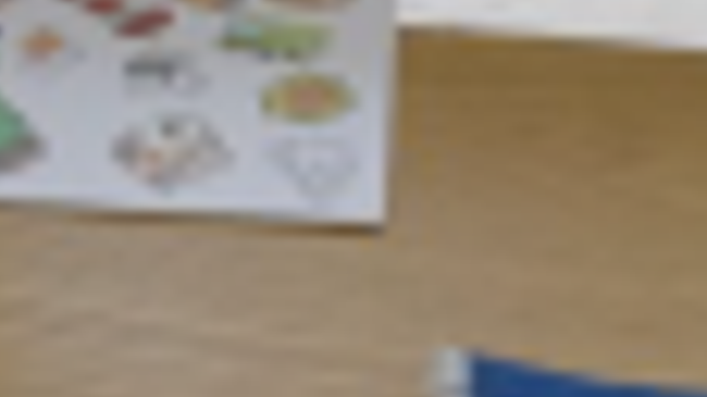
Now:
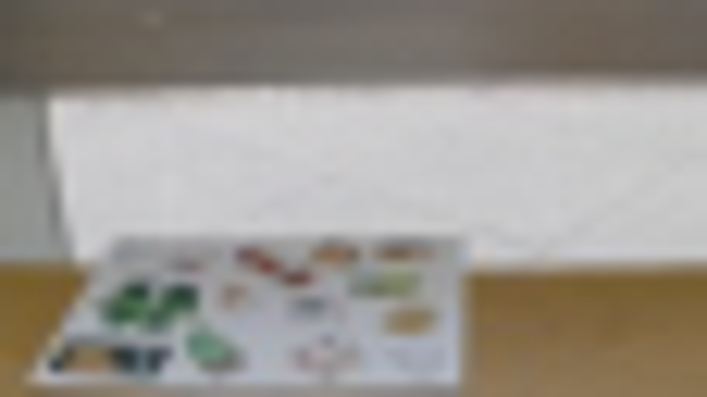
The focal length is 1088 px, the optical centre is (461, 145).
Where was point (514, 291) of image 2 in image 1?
[469, 63]
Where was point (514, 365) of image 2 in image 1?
[469, 188]
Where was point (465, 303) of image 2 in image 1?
[393, 78]
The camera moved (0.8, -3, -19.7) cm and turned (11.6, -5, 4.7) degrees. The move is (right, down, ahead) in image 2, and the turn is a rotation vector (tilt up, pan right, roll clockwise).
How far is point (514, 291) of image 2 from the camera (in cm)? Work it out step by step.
In image 1: (469, 63)
Lens distortion: small
With the camera's turn undone = (469, 63) rotated by (-11.6, 5, -4.7) degrees = (567, 280)
Disparity in x = 567 - 514 = 53 px
Pixels from centre = 567 - 461 = 106 px
Depth = (focal length * move right - pixels from centre * move ahead) / disparity = (1088 * 0.8 - 106 * (-19.7)) / 53 = (870.4 - (-2088.2)) / 53 = 2958.6 / 53 = 55.8 cm
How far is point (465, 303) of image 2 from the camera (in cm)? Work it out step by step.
In image 1: (393, 78)
Lens distortion: small
With the camera's turn undone = (393, 78) rotated by (-11.6, 5, -4.7) degrees = (492, 301)
Disparity in x = 492 - 465 = 27 px
Pixels from centre = 492 - 461 = 31 px
Depth = (focal length * move right - pixels from centre * move ahead) / disparity = (1088 * 0.8 - 31 * (-19.7)) / 27 = (870.4 - (-610.7)) / 27 = 1481.1 / 27 = 54.9 cm
